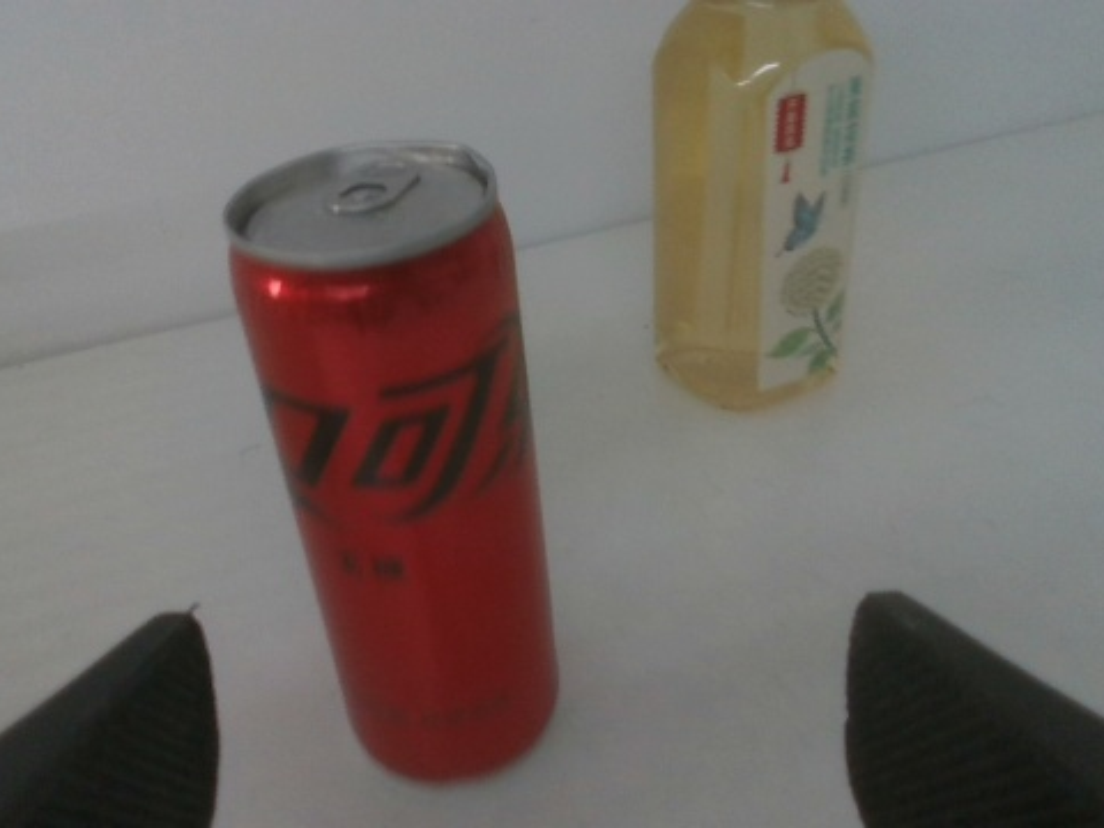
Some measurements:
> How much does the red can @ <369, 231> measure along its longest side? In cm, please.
approx. 15.2 cm
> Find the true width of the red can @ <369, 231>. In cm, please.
approx. 5.1 cm
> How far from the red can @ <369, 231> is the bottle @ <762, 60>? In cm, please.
approx. 17.7 cm
